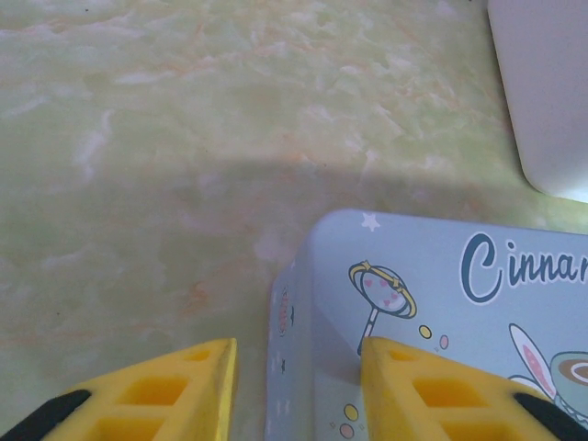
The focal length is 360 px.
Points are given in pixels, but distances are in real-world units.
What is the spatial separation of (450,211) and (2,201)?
0.747ft

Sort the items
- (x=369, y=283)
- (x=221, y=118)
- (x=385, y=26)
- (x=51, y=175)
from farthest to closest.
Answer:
1. (x=385, y=26)
2. (x=221, y=118)
3. (x=51, y=175)
4. (x=369, y=283)

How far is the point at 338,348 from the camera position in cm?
9.3

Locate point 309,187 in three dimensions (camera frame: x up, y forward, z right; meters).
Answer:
(0.017, 0.196, 0.008)

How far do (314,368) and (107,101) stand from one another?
0.17 meters

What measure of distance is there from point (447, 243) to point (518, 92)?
19.3 centimetres

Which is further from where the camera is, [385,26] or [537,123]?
[385,26]

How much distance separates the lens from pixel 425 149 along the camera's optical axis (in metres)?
0.23

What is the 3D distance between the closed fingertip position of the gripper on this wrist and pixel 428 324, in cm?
3.8

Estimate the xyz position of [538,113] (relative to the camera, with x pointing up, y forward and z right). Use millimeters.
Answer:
(67, 226, 155)

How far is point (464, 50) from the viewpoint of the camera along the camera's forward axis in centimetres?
27.3

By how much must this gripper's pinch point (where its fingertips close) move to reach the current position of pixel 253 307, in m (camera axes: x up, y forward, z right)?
(-0.010, 0.070, -0.020)

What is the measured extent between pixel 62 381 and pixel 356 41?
0.25m

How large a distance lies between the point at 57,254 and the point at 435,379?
15.3 cm

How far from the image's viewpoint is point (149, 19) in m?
0.21

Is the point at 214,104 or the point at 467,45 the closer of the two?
the point at 214,104

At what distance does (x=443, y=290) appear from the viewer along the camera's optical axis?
10.8cm

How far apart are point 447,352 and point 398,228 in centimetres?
3.8

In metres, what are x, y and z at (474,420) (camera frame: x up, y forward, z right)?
(-0.032, 0.057, 0.029)

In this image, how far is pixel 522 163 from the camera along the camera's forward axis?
9.31 inches

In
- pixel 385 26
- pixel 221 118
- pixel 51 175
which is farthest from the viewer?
pixel 385 26

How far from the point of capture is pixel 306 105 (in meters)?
0.21

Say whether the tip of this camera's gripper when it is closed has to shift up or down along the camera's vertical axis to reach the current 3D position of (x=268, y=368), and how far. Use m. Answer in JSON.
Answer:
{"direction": "down", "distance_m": 0.033}

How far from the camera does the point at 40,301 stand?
145 mm

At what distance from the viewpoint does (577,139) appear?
7.89 inches

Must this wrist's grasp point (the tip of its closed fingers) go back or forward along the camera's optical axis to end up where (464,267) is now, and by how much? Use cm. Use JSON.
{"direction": "forward", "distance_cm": 1.7}

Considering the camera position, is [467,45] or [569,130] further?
[467,45]
